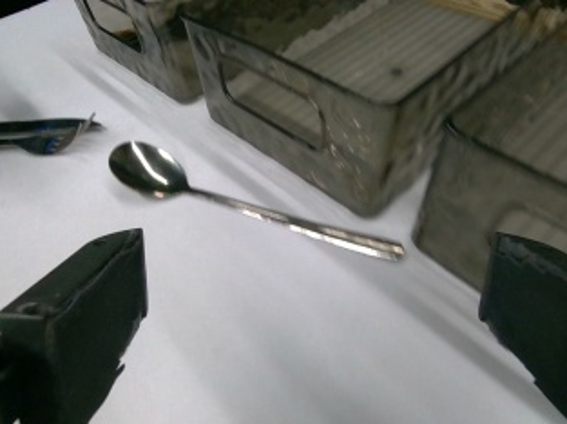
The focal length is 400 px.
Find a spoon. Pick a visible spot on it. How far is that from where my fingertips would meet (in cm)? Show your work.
Where the fingertips would meet: pixel (304, 240), depth: about 11.2 cm
Spoon: pixel (144, 167), depth: about 24.4 cm
Forward = object depth - fingertip depth = 24.4 - 11.2 = 13.2 cm
Right of the fingertips: about -8.9 cm
Down from the fingertips: about -3.7 cm
Distance = sqrt(forward^2 + right^2 + down^2) = sqrt(13.2^2 + (-8.9)^2 + (-3.7)^2) = 16.3 cm
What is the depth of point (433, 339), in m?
0.176
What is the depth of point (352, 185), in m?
0.210
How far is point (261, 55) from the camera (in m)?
0.196
